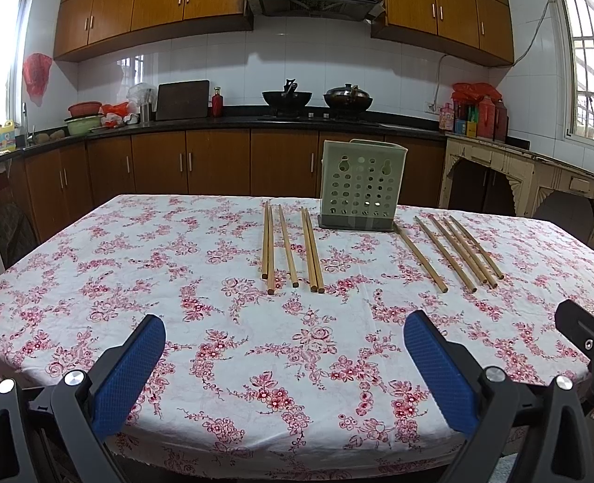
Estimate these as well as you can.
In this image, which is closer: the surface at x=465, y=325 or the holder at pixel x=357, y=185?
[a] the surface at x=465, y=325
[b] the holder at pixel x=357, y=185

a

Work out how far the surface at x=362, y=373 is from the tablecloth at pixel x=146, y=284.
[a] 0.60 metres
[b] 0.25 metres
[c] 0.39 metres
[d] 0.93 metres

b

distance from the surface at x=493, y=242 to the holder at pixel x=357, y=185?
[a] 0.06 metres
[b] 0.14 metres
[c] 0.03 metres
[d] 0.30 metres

d

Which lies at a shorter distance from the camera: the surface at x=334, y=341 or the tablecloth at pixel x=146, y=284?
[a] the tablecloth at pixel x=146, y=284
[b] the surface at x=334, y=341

b

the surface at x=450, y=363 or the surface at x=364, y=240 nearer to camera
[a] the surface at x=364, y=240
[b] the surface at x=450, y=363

b

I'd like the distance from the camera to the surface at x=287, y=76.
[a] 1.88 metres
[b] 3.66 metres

a

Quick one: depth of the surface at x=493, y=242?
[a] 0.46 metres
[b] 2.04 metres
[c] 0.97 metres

a

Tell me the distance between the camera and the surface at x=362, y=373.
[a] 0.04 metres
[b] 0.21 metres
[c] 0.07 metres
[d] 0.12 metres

b

